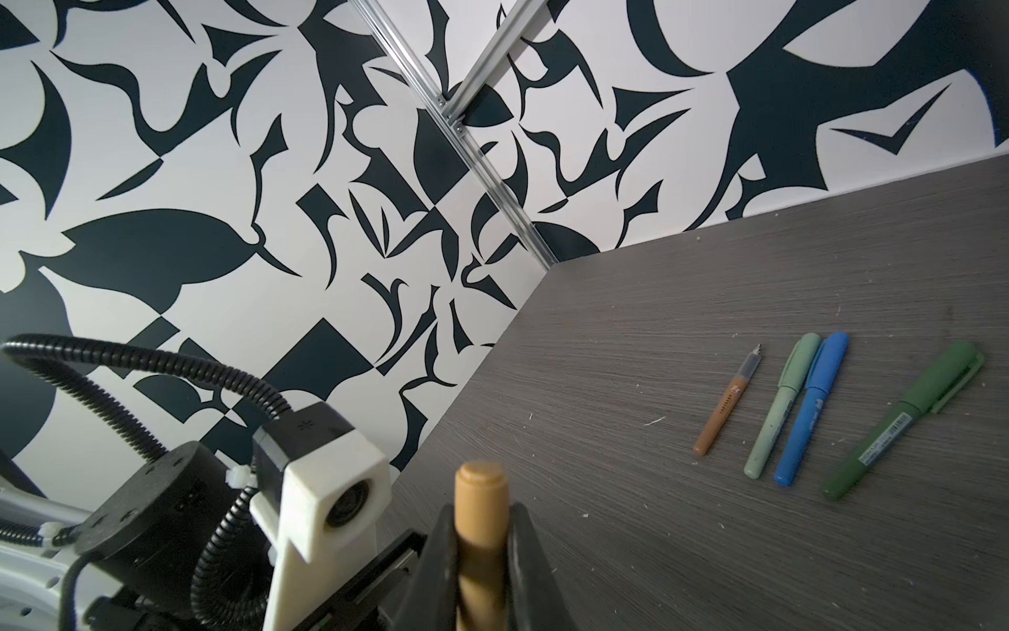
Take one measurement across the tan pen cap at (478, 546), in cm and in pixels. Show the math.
Actual size ≈ 1.0 cm
Edges: (459, 546), (505, 546)
Size in pixels = 505 - 459 = 46 px
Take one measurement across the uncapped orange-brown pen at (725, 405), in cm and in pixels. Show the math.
Actual size ≈ 12.0 cm
Edges: (697, 454), (760, 348)
Size in pixels = sqrt((760 - 697)^2 + (454 - 348)^2) = 123 px
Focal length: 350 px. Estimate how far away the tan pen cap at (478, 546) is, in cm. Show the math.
Distance from the camera = focal length * actual size / size in pixels = 350 * 1.0 / 46 = 7.6 cm
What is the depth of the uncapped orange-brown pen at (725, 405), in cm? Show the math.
Distance from the camera = focal length * actual size / size in pixels = 350 * 12.0 / 123 = 34.1 cm
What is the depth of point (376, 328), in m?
0.727
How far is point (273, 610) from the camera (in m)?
0.133
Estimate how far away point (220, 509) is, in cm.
17.5
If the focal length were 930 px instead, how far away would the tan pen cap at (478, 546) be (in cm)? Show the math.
Distance from the camera = focal length * actual size / size in pixels = 930 * 1.0 / 46 = 20.2 cm
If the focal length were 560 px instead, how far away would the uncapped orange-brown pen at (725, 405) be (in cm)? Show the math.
Distance from the camera = focal length * actual size / size in pixels = 560 * 12.0 / 123 = 54.6 cm
